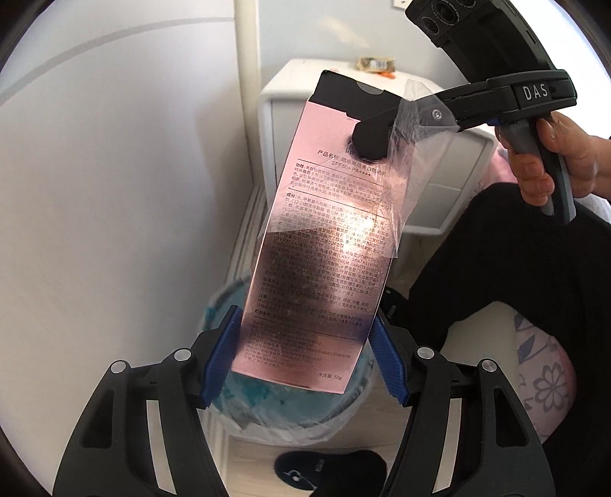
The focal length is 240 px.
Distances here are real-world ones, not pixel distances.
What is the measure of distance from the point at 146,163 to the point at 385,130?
26.5cm

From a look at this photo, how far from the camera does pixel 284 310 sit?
3.81 inches

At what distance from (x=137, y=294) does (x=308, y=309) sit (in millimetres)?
231

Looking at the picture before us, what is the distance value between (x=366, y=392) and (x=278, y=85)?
1.408 ft

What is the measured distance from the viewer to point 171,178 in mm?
284

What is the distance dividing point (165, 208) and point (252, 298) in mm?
260

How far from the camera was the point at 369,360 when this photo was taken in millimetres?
272

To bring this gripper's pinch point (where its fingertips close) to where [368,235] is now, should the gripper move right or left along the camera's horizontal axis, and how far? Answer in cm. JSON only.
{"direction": "right", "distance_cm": 2.8}

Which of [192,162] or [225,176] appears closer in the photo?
[192,162]

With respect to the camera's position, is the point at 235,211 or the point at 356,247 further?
the point at 235,211

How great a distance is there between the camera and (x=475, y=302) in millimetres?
303

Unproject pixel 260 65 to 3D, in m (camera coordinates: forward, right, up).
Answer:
(0.470, -0.114, 0.496)

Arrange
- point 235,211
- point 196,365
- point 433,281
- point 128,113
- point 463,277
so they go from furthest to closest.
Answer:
point 235,211 → point 433,281 → point 463,277 → point 128,113 → point 196,365

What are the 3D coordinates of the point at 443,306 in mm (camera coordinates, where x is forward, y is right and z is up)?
(386, 270, -103)

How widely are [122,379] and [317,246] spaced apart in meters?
0.091

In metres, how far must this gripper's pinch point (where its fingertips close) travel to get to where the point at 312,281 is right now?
0.041

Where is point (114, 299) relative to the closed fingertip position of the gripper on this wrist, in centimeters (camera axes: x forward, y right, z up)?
(4.8, -19.1, -1.2)

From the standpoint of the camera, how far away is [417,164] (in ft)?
0.264

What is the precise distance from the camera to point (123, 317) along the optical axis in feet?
0.625

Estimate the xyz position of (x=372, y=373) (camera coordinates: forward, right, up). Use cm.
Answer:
(25.6, 8.5, -14.9)

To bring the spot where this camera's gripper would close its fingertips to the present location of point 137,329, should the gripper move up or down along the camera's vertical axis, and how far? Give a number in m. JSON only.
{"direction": "down", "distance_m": 0.054}

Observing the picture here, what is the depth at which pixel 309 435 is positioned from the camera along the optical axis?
0.206 m

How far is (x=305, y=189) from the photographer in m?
0.097

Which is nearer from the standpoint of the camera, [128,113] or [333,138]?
[333,138]

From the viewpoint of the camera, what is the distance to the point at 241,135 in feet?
1.871

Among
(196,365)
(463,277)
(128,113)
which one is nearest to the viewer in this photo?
(196,365)

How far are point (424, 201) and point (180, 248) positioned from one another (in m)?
0.438
